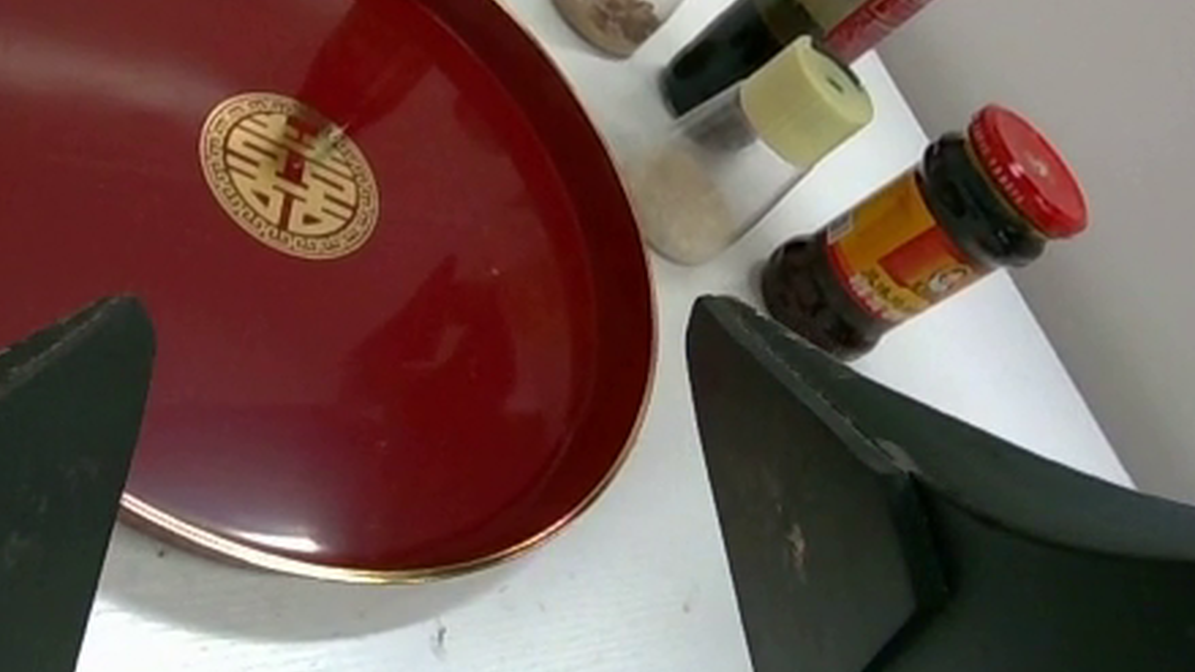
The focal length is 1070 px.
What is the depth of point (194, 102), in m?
0.371
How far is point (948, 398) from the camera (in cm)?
58.1
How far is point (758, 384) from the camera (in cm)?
11.7
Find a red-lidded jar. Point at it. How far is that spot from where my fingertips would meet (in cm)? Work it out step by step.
Where the fingertips would meet: pixel (414, 321), depth ≈ 14.9 cm
Red-lidded jar: pixel (992, 194), depth ≈ 43.9 cm
Forward = object depth - fingertip depth = 43.9 - 14.9 = 29.0 cm
Right of the fingertips ≈ 23.1 cm
Down from the fingertips ≈ -2.0 cm
Distance = √(forward² + right² + down²) = √(29.0² + 23.1² + (-2.0)²) = 37.1 cm
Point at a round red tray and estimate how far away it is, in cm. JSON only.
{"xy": [137, 58], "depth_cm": 36.6}
